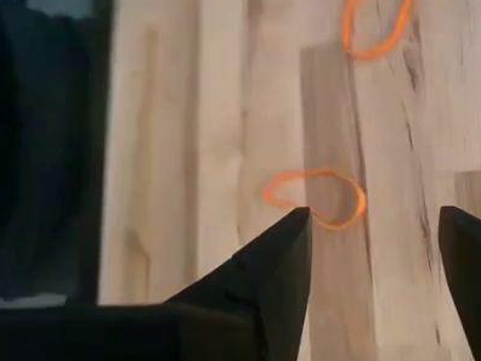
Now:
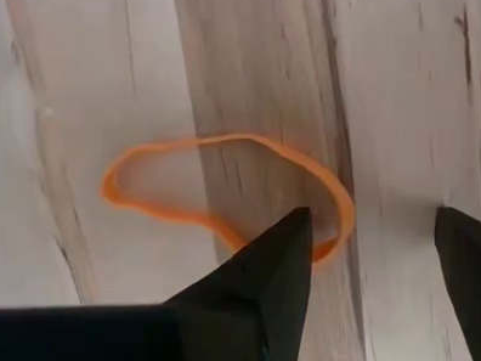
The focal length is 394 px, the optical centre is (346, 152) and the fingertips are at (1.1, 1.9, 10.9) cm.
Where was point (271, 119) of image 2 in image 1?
[334, 163]
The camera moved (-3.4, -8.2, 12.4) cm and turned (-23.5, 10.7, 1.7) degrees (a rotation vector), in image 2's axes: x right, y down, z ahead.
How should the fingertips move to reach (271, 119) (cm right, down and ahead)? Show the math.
In image 1: (334, 163)
Lens distortion: small
Without the rotation = (334, 163) rotated by (23.5, -10.7, -1.7) degrees = (252, -7)
Parallax in y = -7 − 119 = -126 px
Pixels from centre = -7 − 152 = -159 px
Depth = (focal length × move down − pixels from centre × move ahead) ÷ parallax = (394 × (-8.2) − (-159) × 12.4) ÷ (-126) = (-3230.8 − (-1971.6)) ÷ (-126) = -1259.2 ÷ (-126) = 10.0 cm
Right of the camera = (x − centre x) × depth ÷ focal length = (271 − 346) × 10.0 ÷ 394 = -1.9 cm
Down from the camera = (y − centre y) × depth ÷ focal length = (119 − 152) × 10.0 ÷ 394 = -0.8 cm
From the fingertips = (right, down, depth) − fingertips = (-1.9, -0.8, 10.0) − (1.1, 1.9, 10.9) = (-3.0, -2.7, -0.9) cm
Would closing now pinch that exact spot? no
